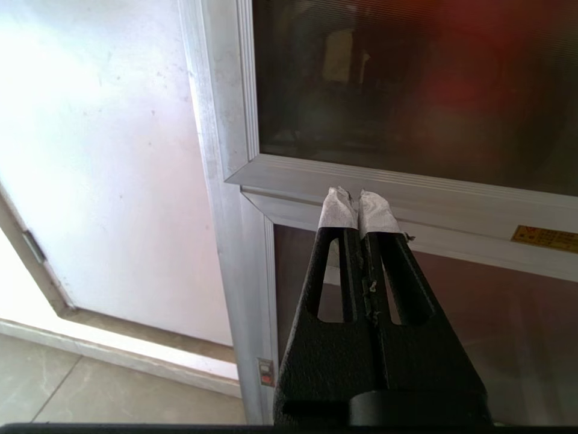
> Given the spot at (518, 187) and the spot at (116, 354), return the one farther from the camera.
the spot at (116, 354)
> How far from the camera would you say the silver rail @ (477, 210) is? Roughly is fine.
about 31 cm
